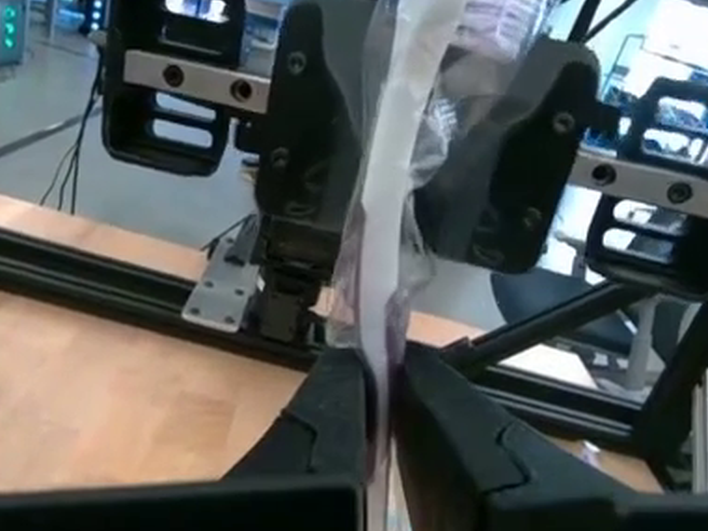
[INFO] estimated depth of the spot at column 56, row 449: 36.6 cm
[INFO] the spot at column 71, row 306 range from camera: 50.1 cm
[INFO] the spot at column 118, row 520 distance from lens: 3.5 cm
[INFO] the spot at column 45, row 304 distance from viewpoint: 49.7 cm
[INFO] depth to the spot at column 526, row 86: 14.8 cm
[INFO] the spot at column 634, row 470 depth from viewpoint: 54.4 cm
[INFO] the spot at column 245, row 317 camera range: 53.5 cm
